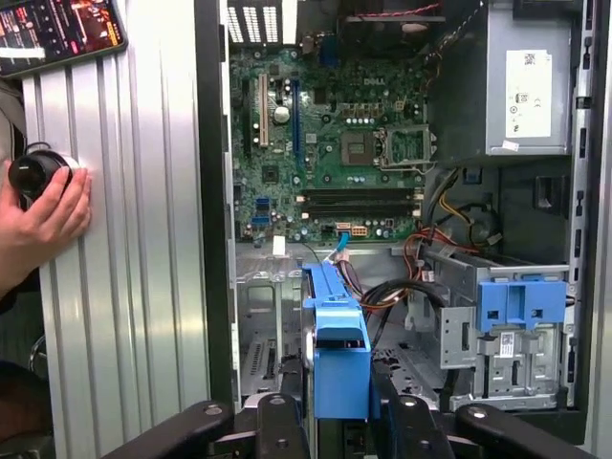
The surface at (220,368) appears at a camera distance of 346 mm.
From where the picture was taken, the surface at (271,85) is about 477 mm away.
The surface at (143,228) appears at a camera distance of 506 mm.
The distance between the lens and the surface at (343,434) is 145 mm.
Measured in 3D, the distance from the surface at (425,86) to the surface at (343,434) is 454 mm.
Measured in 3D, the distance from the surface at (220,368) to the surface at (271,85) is 340 mm.
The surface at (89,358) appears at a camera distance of 518 mm.
